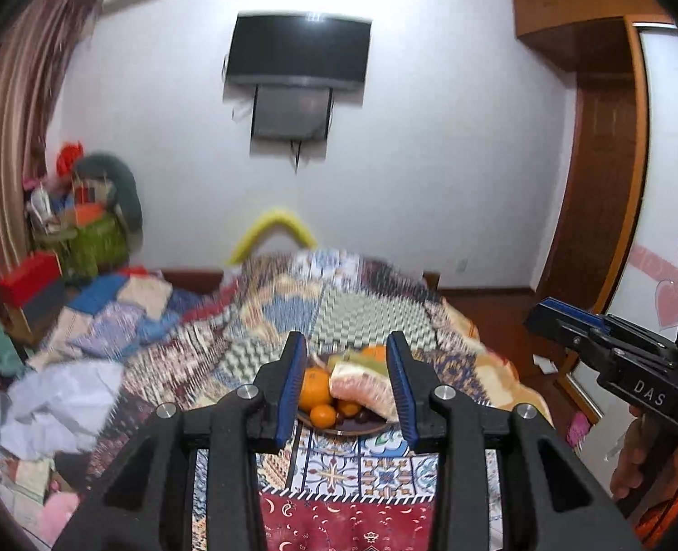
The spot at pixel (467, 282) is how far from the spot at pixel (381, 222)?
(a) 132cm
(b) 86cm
b

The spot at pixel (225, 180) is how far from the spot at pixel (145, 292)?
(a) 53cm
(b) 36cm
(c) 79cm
c

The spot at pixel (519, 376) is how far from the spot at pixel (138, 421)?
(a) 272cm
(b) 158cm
b

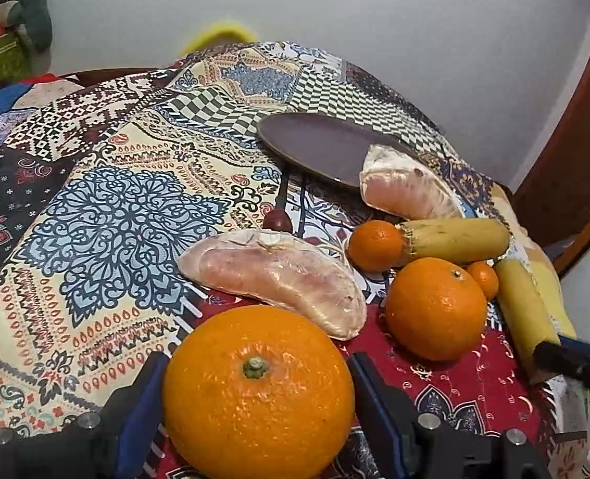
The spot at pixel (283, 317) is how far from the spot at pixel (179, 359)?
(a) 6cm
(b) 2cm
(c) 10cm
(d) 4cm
d

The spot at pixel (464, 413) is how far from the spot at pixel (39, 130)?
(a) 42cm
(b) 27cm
a

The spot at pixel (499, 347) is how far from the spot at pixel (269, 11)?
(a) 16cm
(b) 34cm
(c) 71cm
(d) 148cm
d

